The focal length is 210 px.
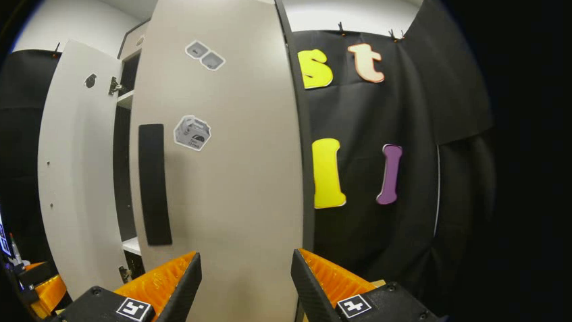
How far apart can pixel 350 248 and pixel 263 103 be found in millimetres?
831

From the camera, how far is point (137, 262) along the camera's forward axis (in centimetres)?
41.2

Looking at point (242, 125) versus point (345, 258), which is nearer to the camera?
point (242, 125)

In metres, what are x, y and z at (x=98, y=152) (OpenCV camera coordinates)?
(-0.460, -0.043, 0.349)

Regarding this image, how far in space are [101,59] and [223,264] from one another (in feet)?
2.144

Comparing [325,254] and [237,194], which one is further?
[325,254]

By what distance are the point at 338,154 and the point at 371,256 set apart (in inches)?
22.61

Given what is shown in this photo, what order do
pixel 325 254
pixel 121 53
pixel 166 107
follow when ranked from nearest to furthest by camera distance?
1. pixel 166 107
2. pixel 121 53
3. pixel 325 254

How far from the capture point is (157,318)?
4.6cm

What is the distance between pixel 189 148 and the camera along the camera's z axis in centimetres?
22.9

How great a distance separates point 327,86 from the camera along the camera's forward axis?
0.846 metres

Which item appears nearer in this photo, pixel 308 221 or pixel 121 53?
pixel 308 221

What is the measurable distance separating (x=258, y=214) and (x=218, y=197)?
55 mm

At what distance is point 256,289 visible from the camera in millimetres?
235

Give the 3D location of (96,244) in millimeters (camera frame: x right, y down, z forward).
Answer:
(-458, 225, 290)

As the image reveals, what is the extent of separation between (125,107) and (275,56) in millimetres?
482

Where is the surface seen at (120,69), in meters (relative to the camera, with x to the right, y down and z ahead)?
(-0.458, -0.347, 0.388)

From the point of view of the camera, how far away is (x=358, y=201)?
818 millimetres

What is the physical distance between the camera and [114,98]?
390 mm

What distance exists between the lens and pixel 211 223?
228 millimetres

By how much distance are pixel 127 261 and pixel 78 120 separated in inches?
18.88

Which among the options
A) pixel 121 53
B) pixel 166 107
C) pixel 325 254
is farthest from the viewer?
pixel 325 254

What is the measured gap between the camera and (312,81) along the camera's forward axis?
84.9cm
